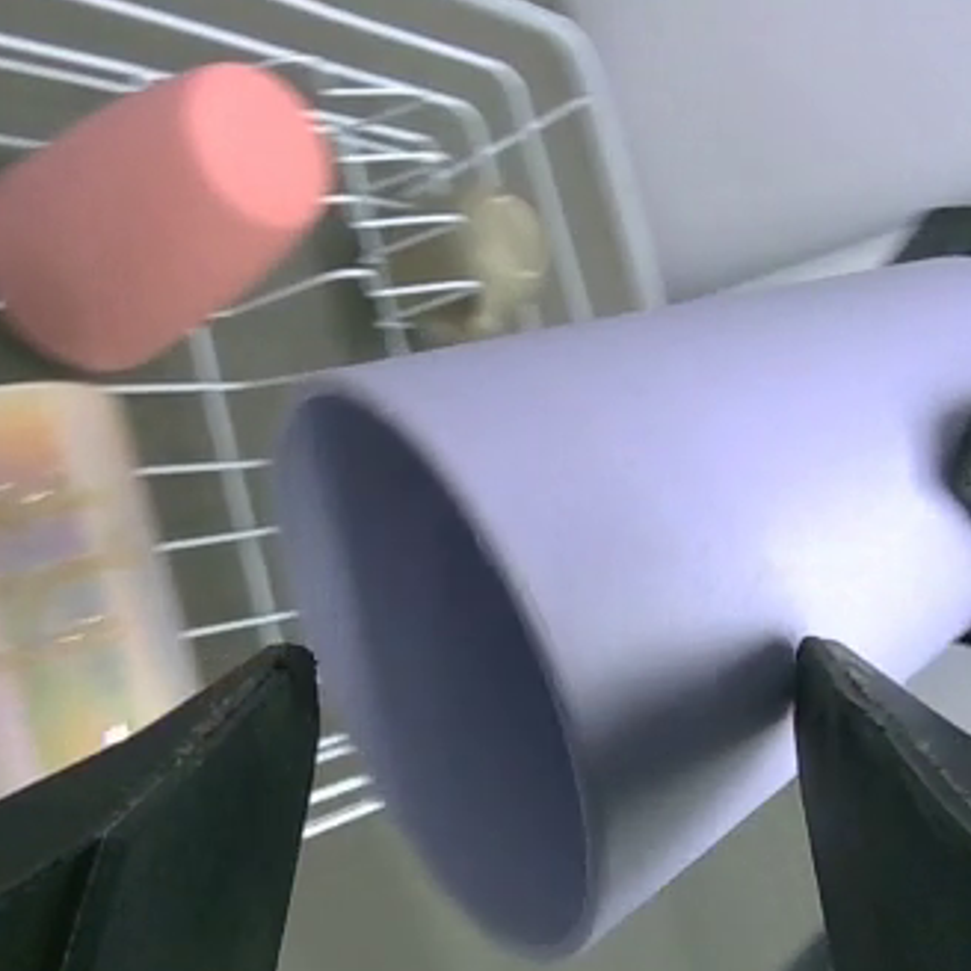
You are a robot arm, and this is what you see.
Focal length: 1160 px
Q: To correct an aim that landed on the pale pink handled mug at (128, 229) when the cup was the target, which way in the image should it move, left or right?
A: Right.
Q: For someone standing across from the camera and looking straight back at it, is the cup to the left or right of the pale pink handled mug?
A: Left.
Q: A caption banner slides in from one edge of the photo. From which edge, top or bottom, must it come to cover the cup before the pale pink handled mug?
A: Bottom.
